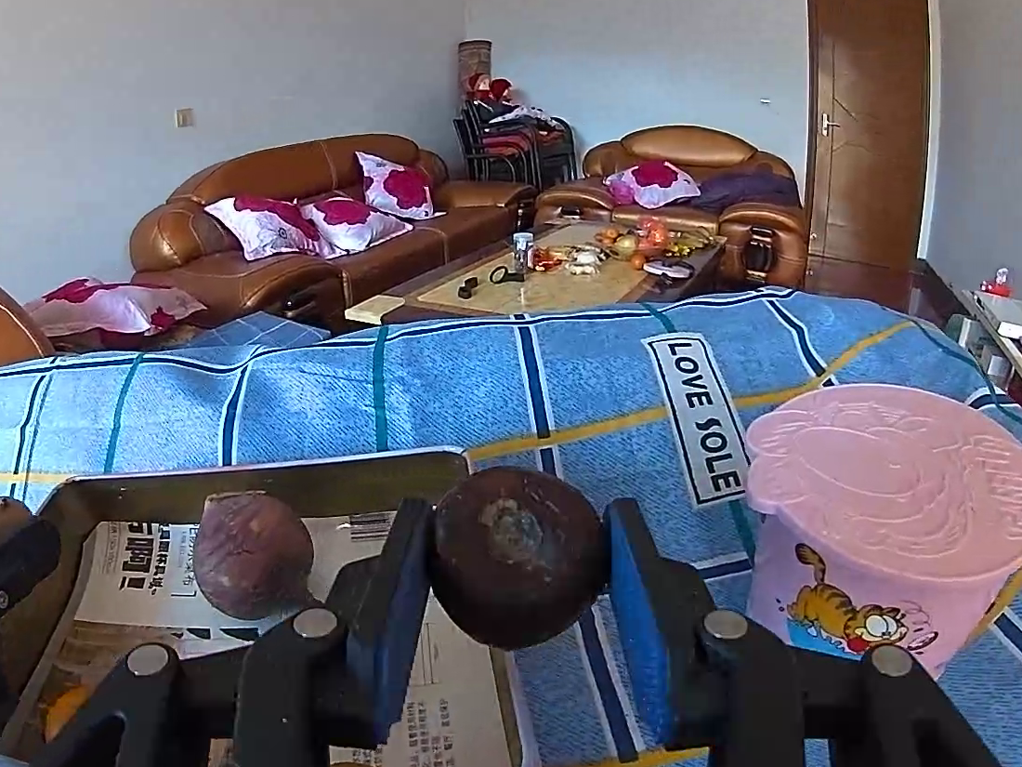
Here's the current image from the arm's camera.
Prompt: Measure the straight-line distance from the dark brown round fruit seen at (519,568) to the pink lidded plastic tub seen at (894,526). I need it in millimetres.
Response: 102

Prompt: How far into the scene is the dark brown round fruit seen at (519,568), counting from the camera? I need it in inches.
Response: 3.9

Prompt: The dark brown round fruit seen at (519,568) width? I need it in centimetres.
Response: 3.6

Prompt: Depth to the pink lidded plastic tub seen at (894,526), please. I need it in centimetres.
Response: 12.2

